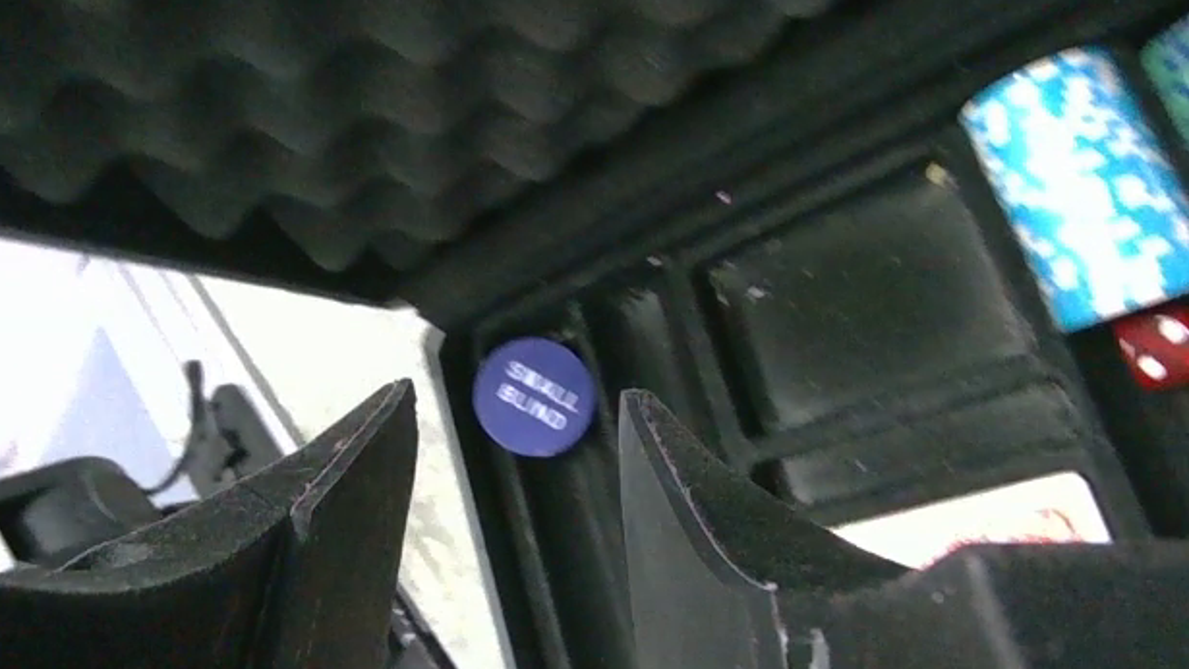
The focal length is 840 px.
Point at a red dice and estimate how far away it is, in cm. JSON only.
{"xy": [1166, 345], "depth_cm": 22.0}
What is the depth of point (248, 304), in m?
0.509
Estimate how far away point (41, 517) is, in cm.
36.4
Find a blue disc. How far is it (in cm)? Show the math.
Position in the image: (534, 383)
Opposite edges: (474, 398), (594, 398)
Apparent size = 594 - 474 = 120 px
Physical size: about 4.9 cm
Depth = focal length * physical size / apparent size = 840 * 4.9 / 120 = 34.3 cm
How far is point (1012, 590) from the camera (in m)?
0.032
